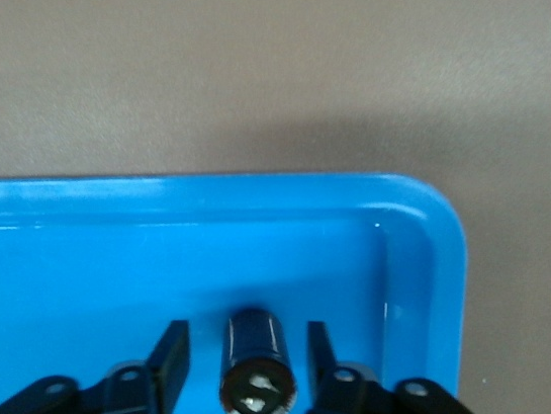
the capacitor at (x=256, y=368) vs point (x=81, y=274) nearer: the capacitor at (x=256, y=368)
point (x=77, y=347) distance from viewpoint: 189mm
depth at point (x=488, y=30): 179mm
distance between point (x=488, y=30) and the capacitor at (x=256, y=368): 179mm
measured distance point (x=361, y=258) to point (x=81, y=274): 134mm
